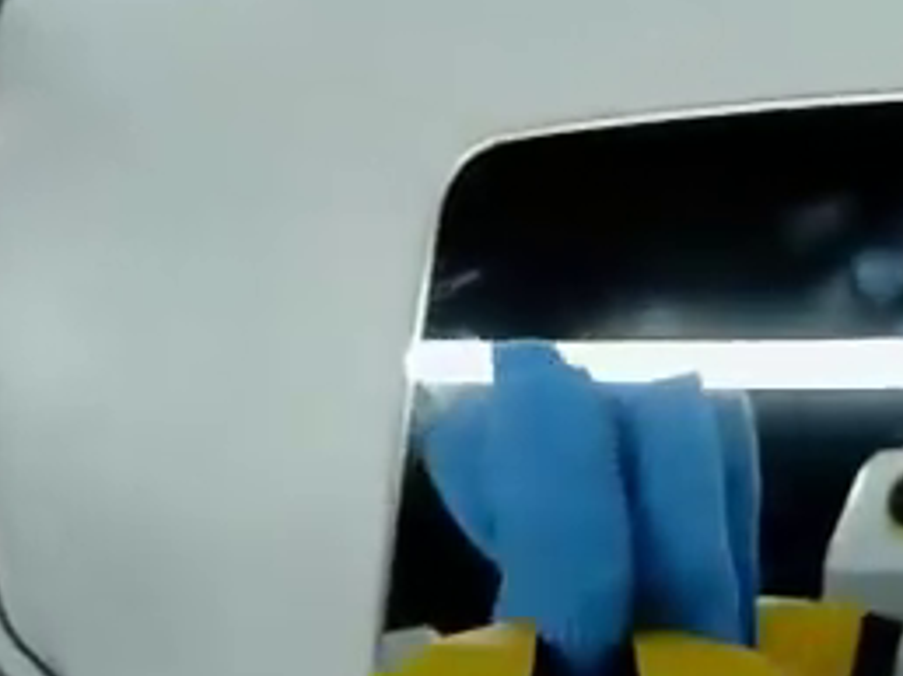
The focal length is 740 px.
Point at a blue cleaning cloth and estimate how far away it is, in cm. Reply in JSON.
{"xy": [603, 499], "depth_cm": 11.0}
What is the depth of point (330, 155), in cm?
21.3
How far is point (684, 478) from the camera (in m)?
0.114
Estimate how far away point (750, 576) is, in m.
0.111
